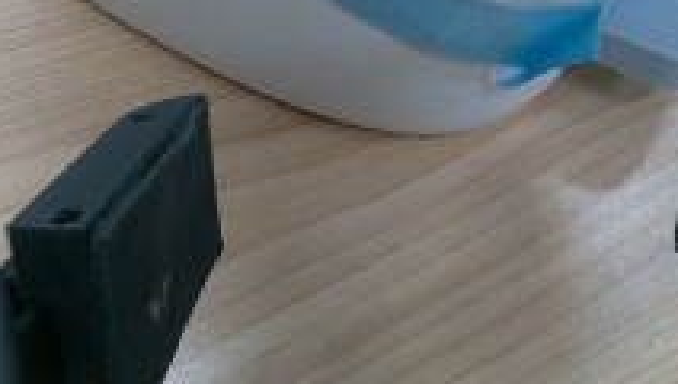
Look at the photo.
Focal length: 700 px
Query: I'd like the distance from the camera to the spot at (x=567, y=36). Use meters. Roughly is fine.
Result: Approximately 0.13 meters.
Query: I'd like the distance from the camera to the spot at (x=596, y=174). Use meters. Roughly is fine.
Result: Approximately 0.17 meters.
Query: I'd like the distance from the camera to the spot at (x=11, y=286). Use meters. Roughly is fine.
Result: Approximately 0.08 meters.
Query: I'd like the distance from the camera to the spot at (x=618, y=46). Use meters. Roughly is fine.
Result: Approximately 0.16 meters.
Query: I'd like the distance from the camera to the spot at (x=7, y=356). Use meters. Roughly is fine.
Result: Approximately 0.07 meters.
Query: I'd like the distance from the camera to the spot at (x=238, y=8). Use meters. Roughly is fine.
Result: Approximately 0.15 meters.
